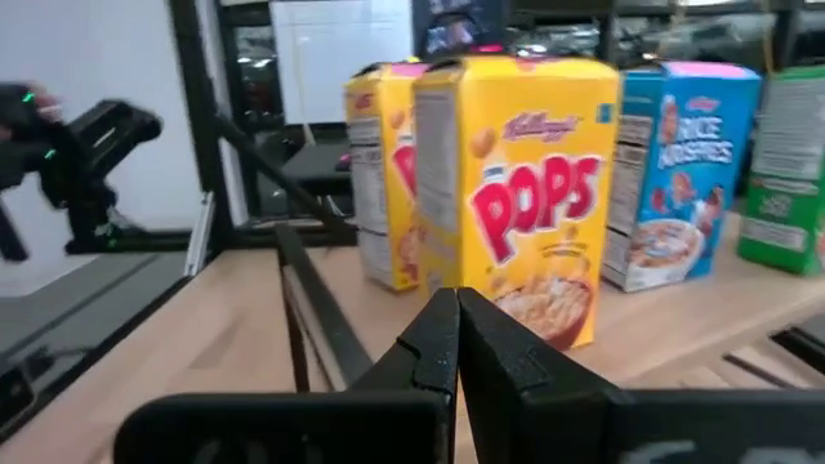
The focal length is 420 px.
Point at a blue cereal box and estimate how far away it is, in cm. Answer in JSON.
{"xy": [689, 103], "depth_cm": 21.7}
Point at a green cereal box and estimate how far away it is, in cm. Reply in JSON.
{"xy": [783, 223], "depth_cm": 26.1}
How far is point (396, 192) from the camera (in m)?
0.24
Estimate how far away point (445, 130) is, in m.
0.15
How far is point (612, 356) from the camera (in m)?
0.19
